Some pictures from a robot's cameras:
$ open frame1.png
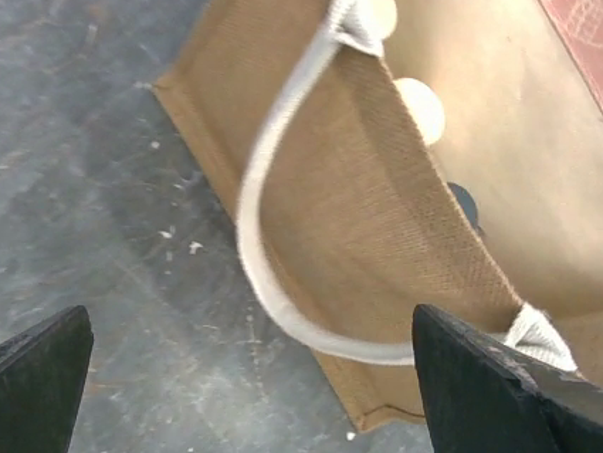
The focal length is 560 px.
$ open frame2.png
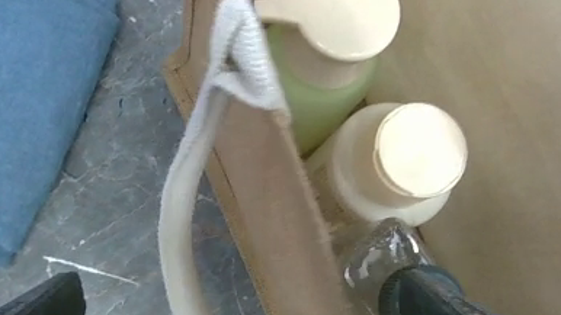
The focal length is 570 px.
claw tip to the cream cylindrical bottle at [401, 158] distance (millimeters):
147
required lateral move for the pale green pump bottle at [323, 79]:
right
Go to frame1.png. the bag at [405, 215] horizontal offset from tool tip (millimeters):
72 to the right
